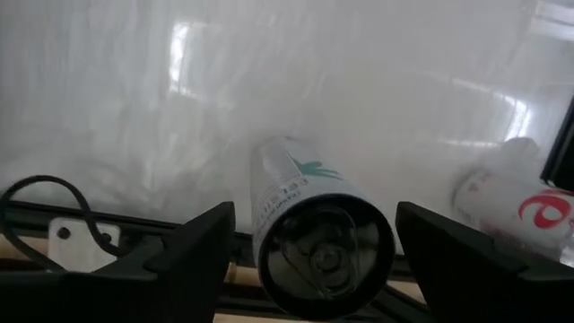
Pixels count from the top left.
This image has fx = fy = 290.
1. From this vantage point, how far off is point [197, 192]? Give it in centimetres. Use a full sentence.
The range from the camera to point [197, 192] is 24.6 centimeters.
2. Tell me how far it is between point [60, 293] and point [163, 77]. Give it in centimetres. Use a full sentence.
The 3D distance between point [60, 293] and point [163, 77] comes to 21.5 centimeters.
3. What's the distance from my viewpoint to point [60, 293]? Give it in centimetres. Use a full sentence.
The depth of point [60, 293] is 3.6 centimeters.
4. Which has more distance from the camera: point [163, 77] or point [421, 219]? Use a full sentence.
Of point [421, 219] and point [163, 77], the camera is farther from point [163, 77].
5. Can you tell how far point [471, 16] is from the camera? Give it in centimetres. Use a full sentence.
From the lens, point [471, 16] is about 25.9 centimeters away.
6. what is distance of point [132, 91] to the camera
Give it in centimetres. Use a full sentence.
Point [132, 91] has a depth from the camera of 21.9 centimeters.
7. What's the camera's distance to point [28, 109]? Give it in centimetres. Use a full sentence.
Along the camera's viewing axis, point [28, 109] is 20.8 centimeters out.
